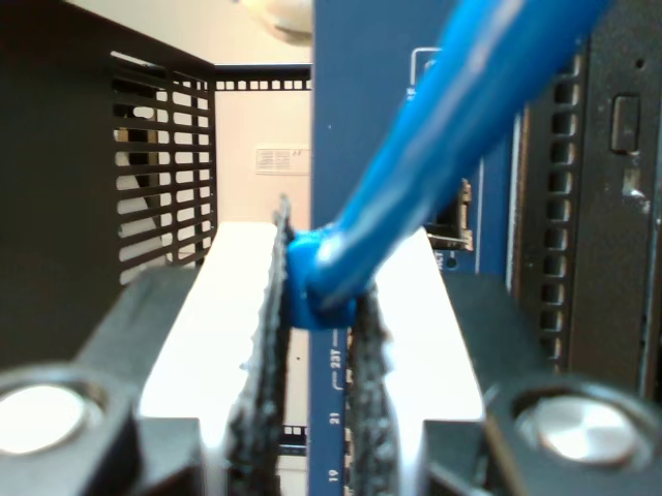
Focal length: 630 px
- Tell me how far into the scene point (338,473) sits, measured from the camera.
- 15.4 cm.
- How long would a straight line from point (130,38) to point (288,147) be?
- 20.7 cm.
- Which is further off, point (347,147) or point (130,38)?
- Point (130,38).
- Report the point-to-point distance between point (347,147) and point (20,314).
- 22.5 cm.
